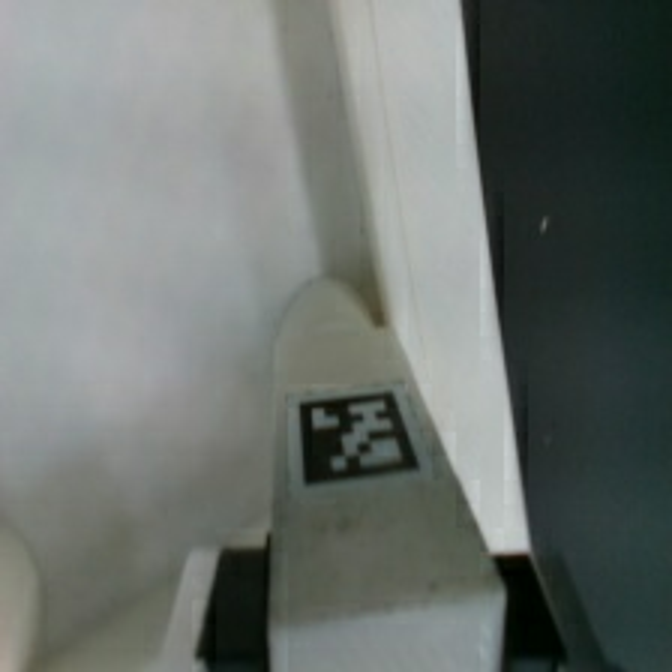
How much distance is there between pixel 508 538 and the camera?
137mm

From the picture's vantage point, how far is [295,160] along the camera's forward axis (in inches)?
5.45

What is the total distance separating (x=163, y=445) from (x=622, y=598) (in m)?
0.171

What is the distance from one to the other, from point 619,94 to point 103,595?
0.187 meters

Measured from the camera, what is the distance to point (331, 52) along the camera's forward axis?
0.442 ft

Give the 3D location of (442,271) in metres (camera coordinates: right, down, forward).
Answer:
(0.026, -0.009, 0.121)

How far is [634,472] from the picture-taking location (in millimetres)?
174

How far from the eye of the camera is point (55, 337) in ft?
0.453

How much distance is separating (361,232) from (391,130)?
0.032 m

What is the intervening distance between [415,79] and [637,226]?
0.094 meters

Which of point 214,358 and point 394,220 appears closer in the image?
point 394,220

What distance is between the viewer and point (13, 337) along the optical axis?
0.137 meters

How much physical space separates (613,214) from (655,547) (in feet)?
0.257

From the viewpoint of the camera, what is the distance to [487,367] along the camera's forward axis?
0.127 meters

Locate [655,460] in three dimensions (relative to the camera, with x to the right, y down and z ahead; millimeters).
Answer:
(116, 27, 174)

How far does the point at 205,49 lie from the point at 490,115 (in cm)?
8.5

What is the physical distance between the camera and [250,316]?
5.67 inches

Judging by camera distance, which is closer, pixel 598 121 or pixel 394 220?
pixel 394 220

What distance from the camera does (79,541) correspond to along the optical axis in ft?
0.489

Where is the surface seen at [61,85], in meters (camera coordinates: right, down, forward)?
(-0.075, -0.037, 0.128)
